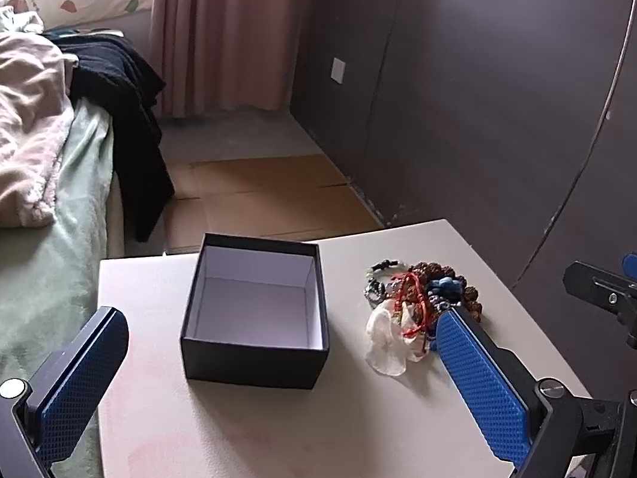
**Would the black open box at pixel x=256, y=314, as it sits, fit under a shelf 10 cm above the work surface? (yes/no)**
Yes

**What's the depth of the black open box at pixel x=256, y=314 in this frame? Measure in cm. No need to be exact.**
33 cm

